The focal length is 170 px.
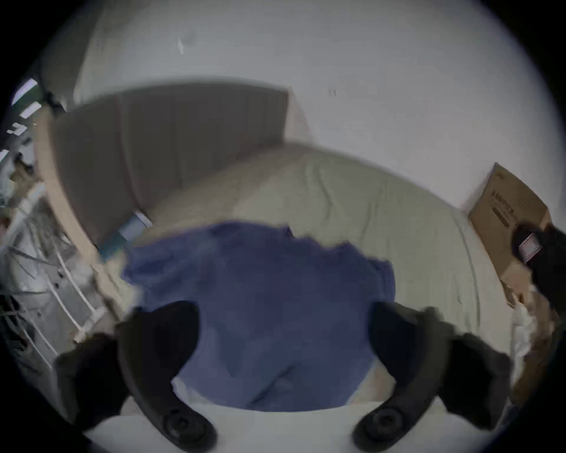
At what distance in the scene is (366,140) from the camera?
853 mm

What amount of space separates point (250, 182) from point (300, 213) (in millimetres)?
193

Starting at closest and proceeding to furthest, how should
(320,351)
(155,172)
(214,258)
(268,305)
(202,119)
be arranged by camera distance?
(320,351) → (268,305) → (214,258) → (155,172) → (202,119)

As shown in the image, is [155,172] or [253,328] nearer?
[253,328]

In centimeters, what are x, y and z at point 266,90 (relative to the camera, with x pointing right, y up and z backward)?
(-7.7, 61.5, -58.9)

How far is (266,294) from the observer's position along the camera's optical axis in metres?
0.237

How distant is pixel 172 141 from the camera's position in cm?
34.5

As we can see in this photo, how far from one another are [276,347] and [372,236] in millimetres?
321

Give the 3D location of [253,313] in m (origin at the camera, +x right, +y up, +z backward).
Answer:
(-0.042, -0.120, -0.212)

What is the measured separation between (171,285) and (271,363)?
185 millimetres

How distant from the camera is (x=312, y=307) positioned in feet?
0.748

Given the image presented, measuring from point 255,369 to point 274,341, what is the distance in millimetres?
46

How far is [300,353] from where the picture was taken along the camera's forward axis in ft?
0.576

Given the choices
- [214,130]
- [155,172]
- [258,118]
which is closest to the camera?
[155,172]

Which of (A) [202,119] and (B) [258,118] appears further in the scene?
(B) [258,118]

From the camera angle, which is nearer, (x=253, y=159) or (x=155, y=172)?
(x=155, y=172)

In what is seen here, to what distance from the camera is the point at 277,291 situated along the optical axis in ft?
0.797

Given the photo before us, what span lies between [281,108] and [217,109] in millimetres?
487

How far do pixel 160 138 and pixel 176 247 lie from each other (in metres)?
0.284

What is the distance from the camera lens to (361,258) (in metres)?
0.309

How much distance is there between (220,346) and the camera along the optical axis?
0.558 ft

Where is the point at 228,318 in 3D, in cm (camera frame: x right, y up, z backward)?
(-7.5, -12.5, -20.0)

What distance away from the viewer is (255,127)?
2.150 ft
